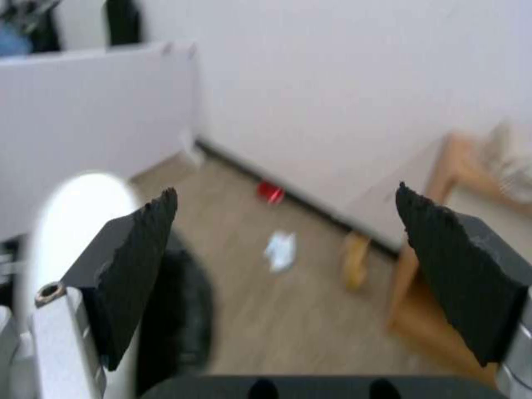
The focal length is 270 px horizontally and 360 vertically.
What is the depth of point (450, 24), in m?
0.770
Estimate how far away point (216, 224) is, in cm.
106.8
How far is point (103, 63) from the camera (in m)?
0.915
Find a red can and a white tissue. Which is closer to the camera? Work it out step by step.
Red can: pixel (270, 193), depth ≈ 120.9 cm
White tissue: pixel (280, 251), depth ≈ 99.5 cm
Depths: 99.5 < 120.9
Closer to the camera: white tissue
